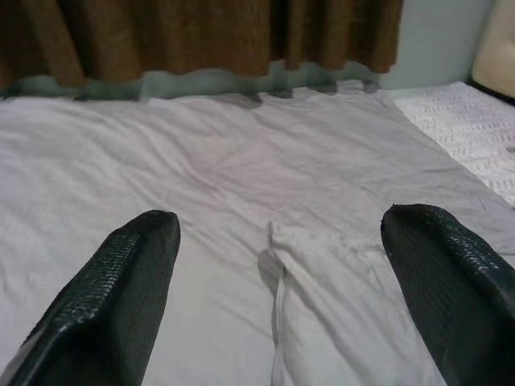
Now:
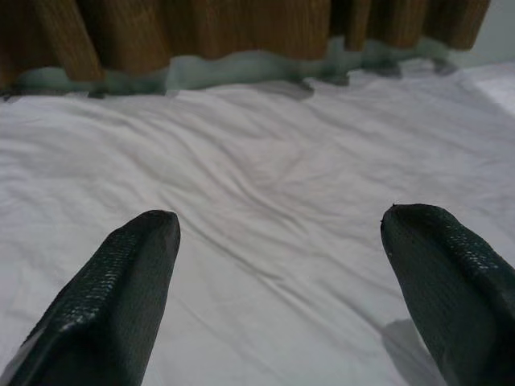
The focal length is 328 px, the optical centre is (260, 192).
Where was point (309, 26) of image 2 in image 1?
[251, 49]
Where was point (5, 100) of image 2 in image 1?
[4, 99]
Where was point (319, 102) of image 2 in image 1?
[263, 111]
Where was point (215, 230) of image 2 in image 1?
[158, 196]
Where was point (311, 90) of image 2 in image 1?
[260, 102]
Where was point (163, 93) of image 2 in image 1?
[137, 100]
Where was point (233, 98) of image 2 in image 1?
[193, 105]
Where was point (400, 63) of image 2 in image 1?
[337, 83]
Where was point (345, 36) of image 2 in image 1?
[285, 58]
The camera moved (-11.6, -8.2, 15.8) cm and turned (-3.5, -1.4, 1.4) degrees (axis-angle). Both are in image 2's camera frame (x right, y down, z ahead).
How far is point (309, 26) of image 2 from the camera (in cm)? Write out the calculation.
In image 1: (251, 49)
Lens distortion: small
With the camera's turn undone = (251, 49) rotated by (3.5, 1.4, -1.4) degrees = (255, 25)
Parallax in x = 255 - 309 = -54 px
Pixels from centre = 255 - 260 = -5 px
Depth = (focal length × move right - pixels from centre × move ahead) / parallax = (328 × (-11.6) - (-5) × 15.8) / (-54) = (-3804.8 - (-79)) / (-54) = -3725.8 / (-54) = 69.0 cm
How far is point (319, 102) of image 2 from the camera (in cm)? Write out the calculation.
In image 1: (263, 111)
Lens distortion: small
With the camera's turn undone = (263, 111) rotated by (3.5, 1.4, -1.4) degrees = (269, 89)
Parallax in x = 269 - 319 = -50 px
Pixels from centre = 269 - 260 = 9 px
Depth = (focal length × move right - pixels from centre × move ahead) / parallax = (328 × (-11.6) - 9 × 15.8) / (-50) = (-3804.8 - 142.2) / (-50) = -3947 / (-50) = 78.9 cm
